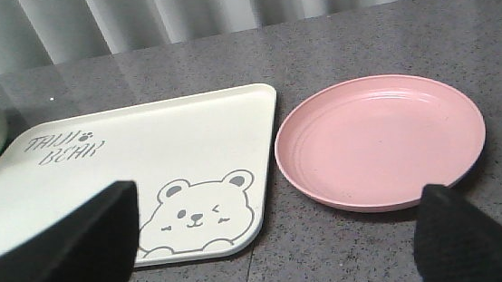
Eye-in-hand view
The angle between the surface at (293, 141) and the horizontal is 39°.
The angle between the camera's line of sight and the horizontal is 35°.
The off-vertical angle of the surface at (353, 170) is 89°.
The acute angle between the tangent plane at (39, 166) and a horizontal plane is 1°.
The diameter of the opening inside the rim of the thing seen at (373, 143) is 7.3 inches.
